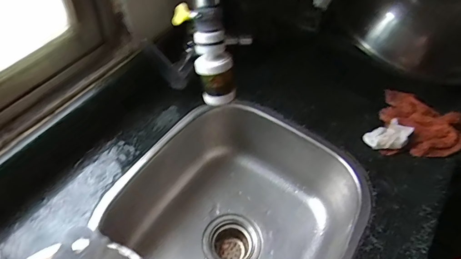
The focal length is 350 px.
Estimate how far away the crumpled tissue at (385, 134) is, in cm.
61.2
